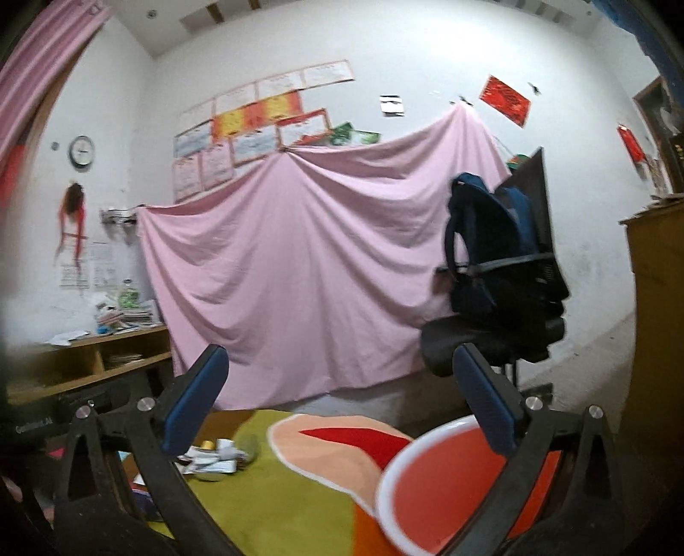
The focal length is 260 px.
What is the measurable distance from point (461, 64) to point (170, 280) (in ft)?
6.92

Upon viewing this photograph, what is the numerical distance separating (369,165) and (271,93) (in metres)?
0.75

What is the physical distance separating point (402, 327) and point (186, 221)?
3.744 feet

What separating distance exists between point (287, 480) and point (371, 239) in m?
0.98

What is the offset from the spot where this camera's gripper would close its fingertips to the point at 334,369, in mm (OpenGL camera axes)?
(-15, -384, -961)

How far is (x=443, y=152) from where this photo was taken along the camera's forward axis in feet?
3.58

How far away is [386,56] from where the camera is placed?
1.18 metres

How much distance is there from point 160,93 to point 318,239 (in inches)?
69.49

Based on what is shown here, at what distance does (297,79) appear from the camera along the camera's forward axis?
1210 mm

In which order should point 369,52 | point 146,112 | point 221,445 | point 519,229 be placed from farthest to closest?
point 146,112 > point 369,52 > point 519,229 > point 221,445

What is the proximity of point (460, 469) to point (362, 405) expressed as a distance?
2.834 ft

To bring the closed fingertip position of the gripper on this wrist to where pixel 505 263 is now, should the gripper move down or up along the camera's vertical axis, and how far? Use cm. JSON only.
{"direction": "up", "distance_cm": 5.4}

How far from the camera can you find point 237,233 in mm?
1143

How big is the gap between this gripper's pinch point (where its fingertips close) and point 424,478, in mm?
303

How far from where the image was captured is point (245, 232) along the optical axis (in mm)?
1143

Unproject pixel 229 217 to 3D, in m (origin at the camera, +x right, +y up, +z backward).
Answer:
(-0.507, 0.257, -1.145)

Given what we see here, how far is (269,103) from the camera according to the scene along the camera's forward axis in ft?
3.97

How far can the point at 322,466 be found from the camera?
0.24 metres

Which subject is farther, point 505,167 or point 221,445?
point 505,167

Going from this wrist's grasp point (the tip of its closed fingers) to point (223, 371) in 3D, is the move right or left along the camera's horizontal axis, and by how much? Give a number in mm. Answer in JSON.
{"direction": "left", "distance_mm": 50}

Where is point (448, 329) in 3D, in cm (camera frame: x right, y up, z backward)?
(35.6, -18.3, -78.0)

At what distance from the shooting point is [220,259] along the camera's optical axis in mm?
1132

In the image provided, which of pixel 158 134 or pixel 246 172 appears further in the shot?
pixel 158 134

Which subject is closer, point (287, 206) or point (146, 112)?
point (287, 206)

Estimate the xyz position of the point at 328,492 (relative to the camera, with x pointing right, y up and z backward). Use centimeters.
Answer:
(-1.0, -22.1, -19.6)

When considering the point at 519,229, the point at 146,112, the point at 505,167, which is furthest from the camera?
the point at 146,112

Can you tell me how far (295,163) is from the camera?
3.823 feet
